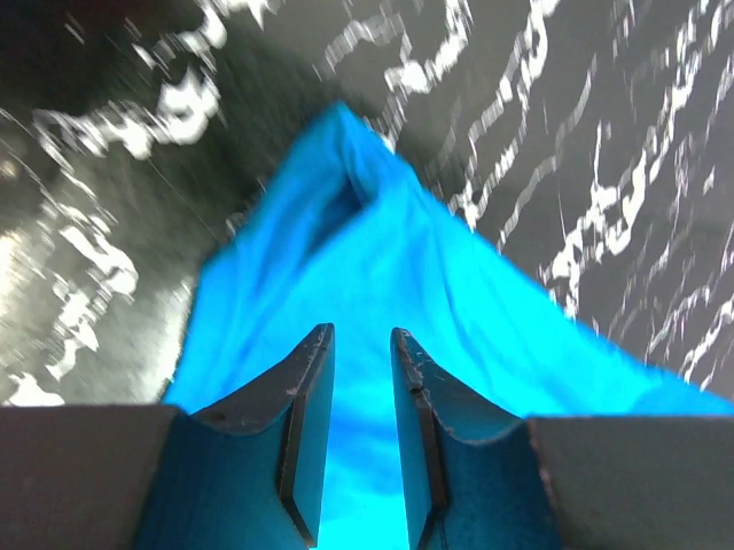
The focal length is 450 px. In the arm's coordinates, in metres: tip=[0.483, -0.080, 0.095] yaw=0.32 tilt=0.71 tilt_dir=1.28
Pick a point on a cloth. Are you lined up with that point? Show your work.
Cloth: pixel (348, 245)
Spot straight below the gripper: (295, 277)
Offset right in the image ≈ 0.026 m
Offset up in the image ≈ 0.014 m
Image right, in the arm's axes = (cos(yaw), sin(yaw)) = (cos(0.32), sin(0.32)) = (0.949, 0.315)
Image up, in the arm's axes = (-sin(yaw), cos(yaw)) = (-0.315, 0.949)
Move = offset right × image right + offset up × image up = 0.026 × (0.949, 0.315) + 0.014 × (-0.315, 0.949) = (0.020, 0.021) m
Target = tip + move = (0.483, -0.080) + (0.020, 0.021) = (0.503, -0.059) m
Distance to move = √(0.020² + 0.021²) = 0.029 m
Lined up (within 0.02 m)? 0.029 ≥ 0.02, so no
